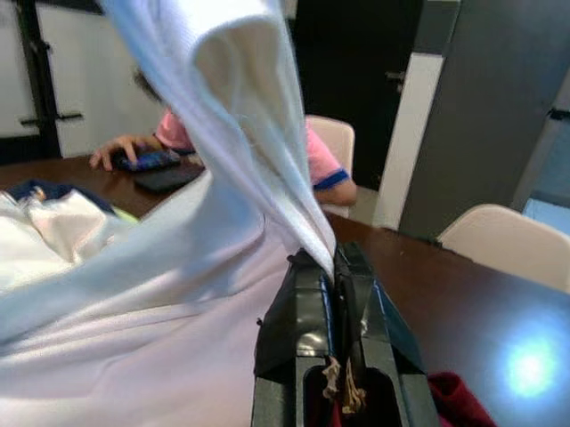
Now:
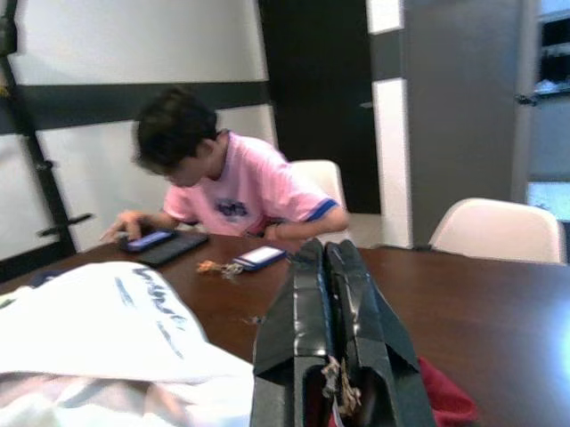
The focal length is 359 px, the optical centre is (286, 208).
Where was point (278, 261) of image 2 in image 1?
hidden
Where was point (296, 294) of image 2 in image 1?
on the gripper
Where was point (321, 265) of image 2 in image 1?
on the gripper
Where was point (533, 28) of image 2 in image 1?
out of view
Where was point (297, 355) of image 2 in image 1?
on the gripper
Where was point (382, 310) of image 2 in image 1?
on the gripper
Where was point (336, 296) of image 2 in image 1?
on the gripper
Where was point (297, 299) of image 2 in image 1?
on the gripper
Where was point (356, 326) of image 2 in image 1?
on the gripper
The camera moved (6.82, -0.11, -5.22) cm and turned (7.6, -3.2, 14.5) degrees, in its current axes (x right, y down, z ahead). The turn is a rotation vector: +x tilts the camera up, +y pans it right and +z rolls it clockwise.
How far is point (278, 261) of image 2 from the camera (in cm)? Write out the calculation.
Match in image 1: hidden, so can't triangulate
Estimated depth ≈ 69.1 cm
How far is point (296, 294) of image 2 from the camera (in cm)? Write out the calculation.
Match in image 1: it moves with the camera, so can't triangulate
Estimated depth ≈ 7.7 cm
